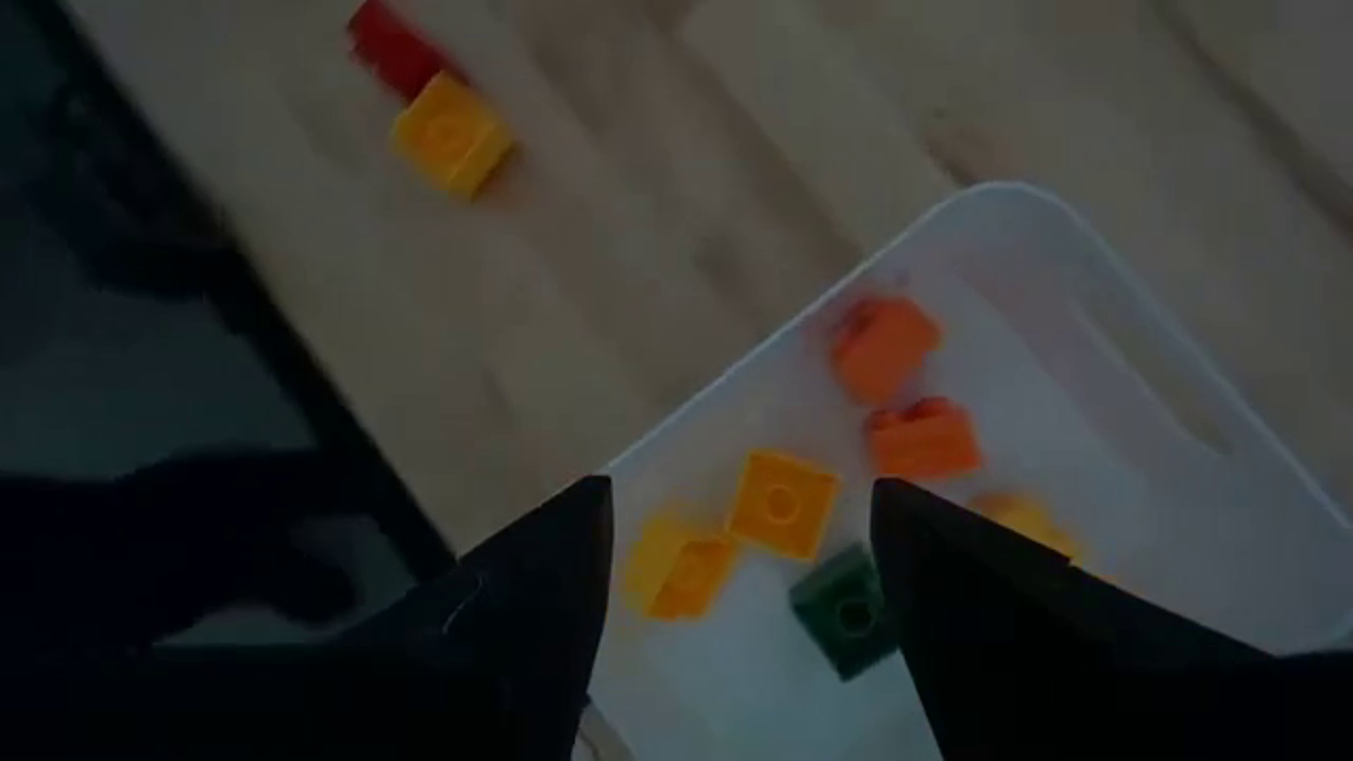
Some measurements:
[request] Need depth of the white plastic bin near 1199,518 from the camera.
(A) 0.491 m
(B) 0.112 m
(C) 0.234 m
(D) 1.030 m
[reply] (C)
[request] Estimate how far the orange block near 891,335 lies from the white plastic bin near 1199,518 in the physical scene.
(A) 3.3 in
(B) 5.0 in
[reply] (B)
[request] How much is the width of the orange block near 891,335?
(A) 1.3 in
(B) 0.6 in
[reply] (A)
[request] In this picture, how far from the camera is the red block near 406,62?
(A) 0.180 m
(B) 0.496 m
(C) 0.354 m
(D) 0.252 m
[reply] (D)
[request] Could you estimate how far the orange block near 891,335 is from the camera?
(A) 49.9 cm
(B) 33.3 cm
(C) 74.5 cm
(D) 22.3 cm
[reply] (D)
